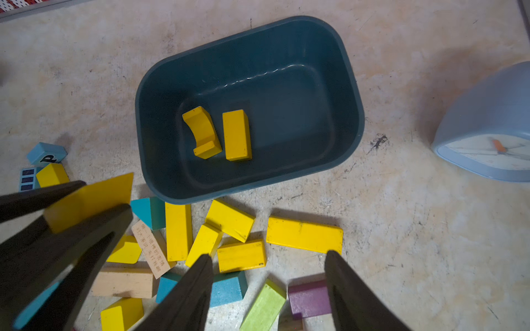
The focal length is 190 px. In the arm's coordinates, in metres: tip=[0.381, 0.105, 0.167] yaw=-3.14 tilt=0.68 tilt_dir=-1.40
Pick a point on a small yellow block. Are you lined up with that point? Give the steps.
Small yellow block: at (293, 233)
Where the gripper would land if lowered vertically: (281, 231)
Gap right in the picture ≈ 0.014 m
Gap up in the picture ≈ -0.003 m
Picture right, in the arm's axes = (cos(yaw), sin(yaw)) = (cos(-3.14), sin(-3.14)) = (-1.000, -0.002)
Picture up, in the arm's axes = (-sin(yaw), cos(yaw)) = (0.002, -1.000)
Move = gap right × picture right + gap up × picture up = 0.014 × (-1.000, -0.002) + (-0.003) × (0.002, -1.000) = (-0.014, 0.003) m
New position = tip + move = (0.381, 0.105) + (-0.014, 0.003) = (0.367, 0.108) m
Distance to move = √((-0.014)² + 0.003²) = 0.014 m
Lined up (within 0.02 m)? 0.014 < 0.02, so yes
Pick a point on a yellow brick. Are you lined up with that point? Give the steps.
Yellow brick: at (232, 221)
Where the gripper would land if lowered vertically: (281, 231)
Gap right in the picture ≈ -0.063 m
Gap up in the picture ≈ 0.009 m
Picture right, in the arm's axes = (cos(yaw), sin(yaw)) = (cos(-3.14), sin(-3.14)) = (-1.000, -0.002)
Picture up, in the arm's axes = (-sin(yaw), cos(yaw)) = (0.002, -1.000)
Move = gap right × picture right + gap up × picture up = -0.063 × (-1.000, -0.002) + 0.009 × (0.002, -1.000) = (0.063, -0.009) m
New position = tip + move = (0.381, 0.105) + (0.063, -0.009) = (0.444, 0.096) m
Distance to move = √(0.063² + (-0.009)²) = 0.064 m
Lined up (within 0.02 m)? 0.064 ≥ 0.02, so no
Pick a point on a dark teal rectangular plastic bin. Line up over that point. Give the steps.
Dark teal rectangular plastic bin: at (277, 71)
Where the gripper would land if lowered vertically: (281, 231)
Gap right in the picture ≈ -0.006 m
Gap up in the picture ≈ 0.204 m
Picture right, in the arm's axes = (cos(yaw), sin(yaw)) = (cos(-3.14), sin(-3.14)) = (-1.000, -0.002)
Picture up, in the arm's axes = (-sin(yaw), cos(yaw)) = (0.002, -1.000)
Move = gap right × picture right + gap up × picture up = -0.006 × (-1.000, -0.002) + 0.204 × (0.002, -1.000) = (0.006, -0.204) m
New position = tip + move = (0.381, 0.105) + (0.006, -0.204) = (0.387, -0.099) m
Distance to move = √(0.006² + (-0.204)²) = 0.204 m
Already lined up (within 0.02 m)? 0.204 ≥ 0.02, so no
